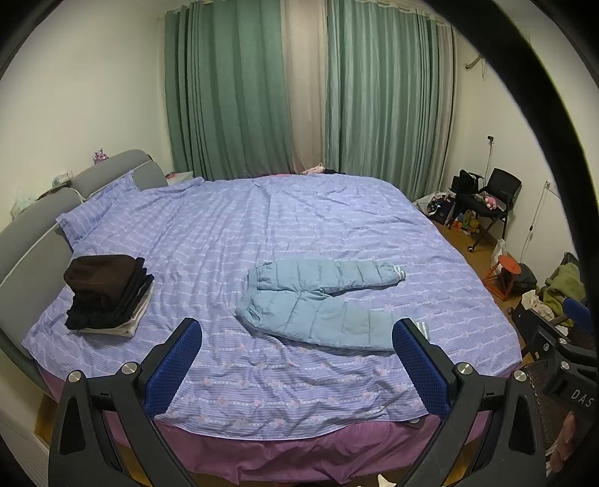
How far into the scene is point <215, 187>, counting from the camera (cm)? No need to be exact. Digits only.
158
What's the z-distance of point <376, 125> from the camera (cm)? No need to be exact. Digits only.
211
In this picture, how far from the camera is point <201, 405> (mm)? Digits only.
411
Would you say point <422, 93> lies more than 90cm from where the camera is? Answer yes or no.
Yes.
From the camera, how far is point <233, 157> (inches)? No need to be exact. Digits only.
92
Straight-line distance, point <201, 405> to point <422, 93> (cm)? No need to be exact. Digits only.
306
